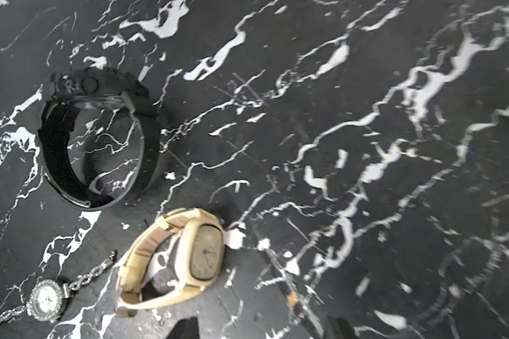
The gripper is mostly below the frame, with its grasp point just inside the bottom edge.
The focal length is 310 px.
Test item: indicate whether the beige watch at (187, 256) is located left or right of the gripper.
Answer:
Left
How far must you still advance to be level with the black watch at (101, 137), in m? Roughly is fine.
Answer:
0.14 m
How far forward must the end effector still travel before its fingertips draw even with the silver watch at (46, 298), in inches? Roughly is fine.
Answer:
3 in
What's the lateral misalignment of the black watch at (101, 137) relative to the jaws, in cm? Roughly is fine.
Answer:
Left: 12 cm
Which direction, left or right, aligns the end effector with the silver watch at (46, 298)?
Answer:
Left
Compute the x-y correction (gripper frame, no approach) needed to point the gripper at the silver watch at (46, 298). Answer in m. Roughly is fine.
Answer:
Left: 0.14 m, down: 0.07 m
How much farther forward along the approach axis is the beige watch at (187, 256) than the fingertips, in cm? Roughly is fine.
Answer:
6 cm
